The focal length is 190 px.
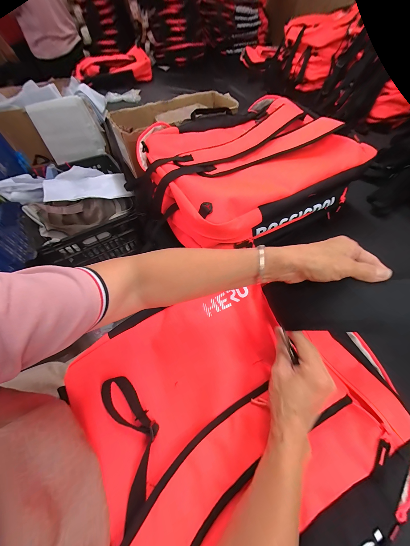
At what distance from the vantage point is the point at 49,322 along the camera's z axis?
17.4 centimetres

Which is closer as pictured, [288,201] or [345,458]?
[345,458]

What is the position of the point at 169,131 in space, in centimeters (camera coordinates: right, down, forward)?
(-9.5, -37.9, 51.2)

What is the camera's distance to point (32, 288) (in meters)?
0.181

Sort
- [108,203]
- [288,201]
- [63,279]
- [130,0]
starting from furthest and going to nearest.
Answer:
1. [130,0]
2. [108,203]
3. [288,201]
4. [63,279]

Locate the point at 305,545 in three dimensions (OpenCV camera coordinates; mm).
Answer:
(122, 330, 231)

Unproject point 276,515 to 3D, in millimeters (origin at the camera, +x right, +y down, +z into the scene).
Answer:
(74, 252, 198)

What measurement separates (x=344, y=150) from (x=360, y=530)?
64.3 cm

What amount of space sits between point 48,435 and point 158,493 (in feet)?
0.553

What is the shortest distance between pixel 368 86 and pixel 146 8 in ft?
4.734

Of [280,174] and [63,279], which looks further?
[280,174]

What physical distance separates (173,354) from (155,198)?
368 mm

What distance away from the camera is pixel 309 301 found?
26.2 centimetres

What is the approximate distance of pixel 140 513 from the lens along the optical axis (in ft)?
0.780

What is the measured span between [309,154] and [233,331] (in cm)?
45.5

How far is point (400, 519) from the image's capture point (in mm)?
234

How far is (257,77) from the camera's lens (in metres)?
1.264

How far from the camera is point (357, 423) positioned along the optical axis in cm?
28.0

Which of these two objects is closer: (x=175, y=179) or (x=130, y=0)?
(x=175, y=179)

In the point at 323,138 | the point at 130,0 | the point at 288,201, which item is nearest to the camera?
the point at 288,201

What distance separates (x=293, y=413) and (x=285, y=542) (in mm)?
110

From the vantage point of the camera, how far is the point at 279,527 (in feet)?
0.634

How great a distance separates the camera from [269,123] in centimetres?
50.5
